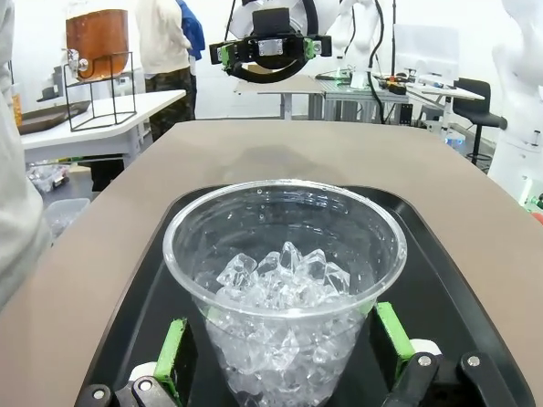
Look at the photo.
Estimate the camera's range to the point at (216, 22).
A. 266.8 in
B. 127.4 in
B.

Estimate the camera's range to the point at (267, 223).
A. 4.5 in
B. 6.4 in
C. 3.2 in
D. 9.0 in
B.

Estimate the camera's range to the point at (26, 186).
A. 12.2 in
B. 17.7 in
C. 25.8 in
A.

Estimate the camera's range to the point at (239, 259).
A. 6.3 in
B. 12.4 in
A.

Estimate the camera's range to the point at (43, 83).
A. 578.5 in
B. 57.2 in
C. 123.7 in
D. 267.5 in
C.

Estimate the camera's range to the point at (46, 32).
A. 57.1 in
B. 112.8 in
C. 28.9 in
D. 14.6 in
B.

